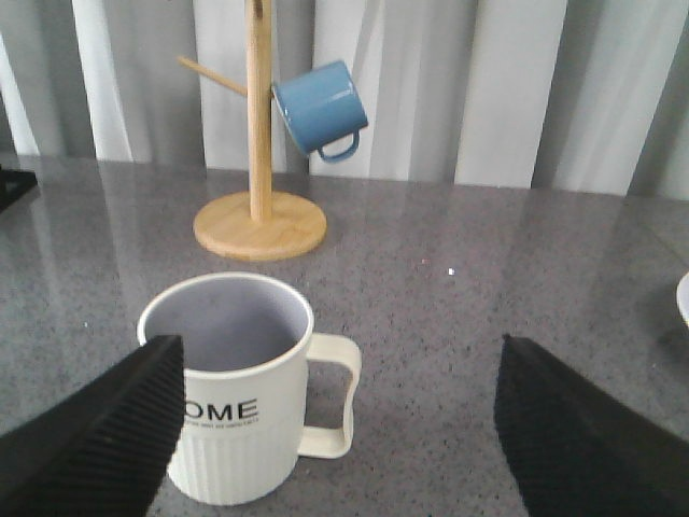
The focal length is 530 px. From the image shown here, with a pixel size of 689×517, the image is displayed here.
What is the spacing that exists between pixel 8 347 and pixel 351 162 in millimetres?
416

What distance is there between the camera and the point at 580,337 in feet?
1.375

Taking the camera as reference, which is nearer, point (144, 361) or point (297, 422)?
point (144, 361)

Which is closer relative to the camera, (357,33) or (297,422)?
(297,422)

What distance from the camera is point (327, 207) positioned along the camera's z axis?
590mm

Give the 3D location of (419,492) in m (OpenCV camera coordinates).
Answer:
(0.039, 0.135, 0.293)

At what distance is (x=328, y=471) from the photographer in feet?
0.986

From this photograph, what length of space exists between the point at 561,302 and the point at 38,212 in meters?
0.510

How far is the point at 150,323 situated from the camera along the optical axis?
257mm

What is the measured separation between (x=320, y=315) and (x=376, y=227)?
16.0 cm

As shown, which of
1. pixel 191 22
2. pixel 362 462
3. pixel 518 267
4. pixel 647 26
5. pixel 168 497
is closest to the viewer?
pixel 168 497

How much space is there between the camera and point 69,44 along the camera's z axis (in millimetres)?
630

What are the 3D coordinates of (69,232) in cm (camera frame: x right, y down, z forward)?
(-26.7, -1.5, 50.8)

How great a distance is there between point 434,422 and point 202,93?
484mm

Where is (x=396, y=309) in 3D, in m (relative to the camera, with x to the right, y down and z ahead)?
(0.040, 0.051, 0.435)

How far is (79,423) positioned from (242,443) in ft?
0.608

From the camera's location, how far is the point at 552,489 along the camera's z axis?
0.302ft

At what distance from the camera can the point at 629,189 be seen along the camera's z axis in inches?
27.14

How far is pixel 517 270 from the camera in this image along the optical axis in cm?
49.8

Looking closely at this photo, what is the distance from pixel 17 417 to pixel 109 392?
292mm

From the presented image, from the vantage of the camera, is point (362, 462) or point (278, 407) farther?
point (362, 462)

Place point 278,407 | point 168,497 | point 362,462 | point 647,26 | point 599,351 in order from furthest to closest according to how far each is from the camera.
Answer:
1. point 647,26
2. point 599,351
3. point 362,462
4. point 168,497
5. point 278,407

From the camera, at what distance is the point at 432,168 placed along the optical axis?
676 millimetres
